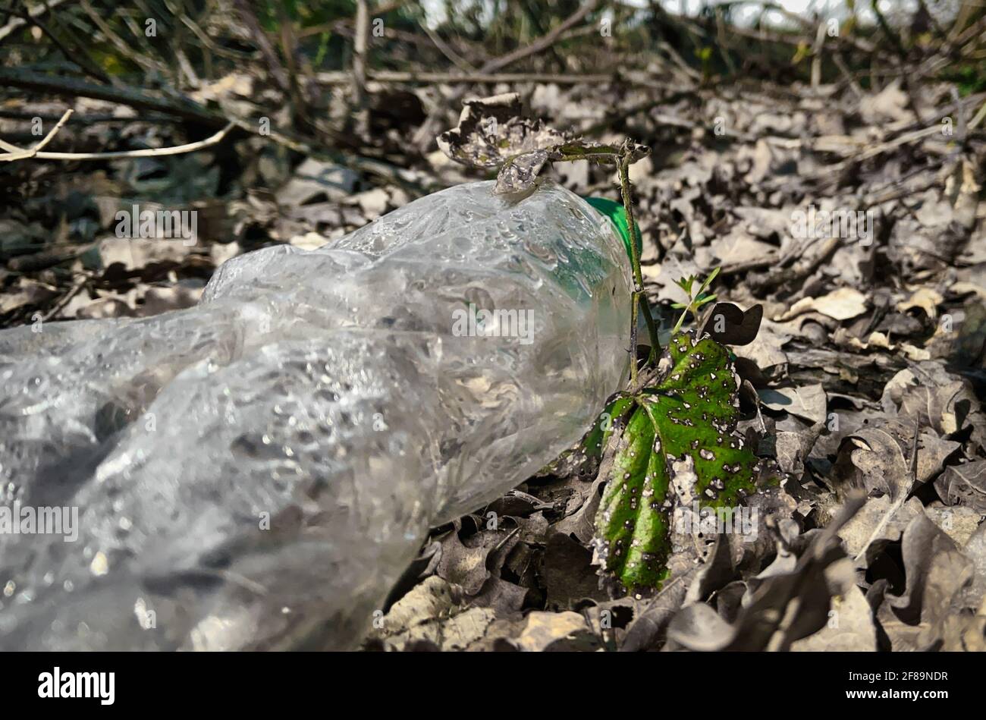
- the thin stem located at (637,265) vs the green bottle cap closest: the thin stem
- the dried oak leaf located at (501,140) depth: 28.7 centimeters
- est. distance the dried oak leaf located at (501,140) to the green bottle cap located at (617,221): 4.5 centimeters
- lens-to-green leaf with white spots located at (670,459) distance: 22.3 centimeters
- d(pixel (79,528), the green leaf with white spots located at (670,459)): 12.9 centimeters
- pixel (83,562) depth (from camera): 19.9 centimeters
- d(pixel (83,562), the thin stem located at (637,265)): 15.0 centimeters
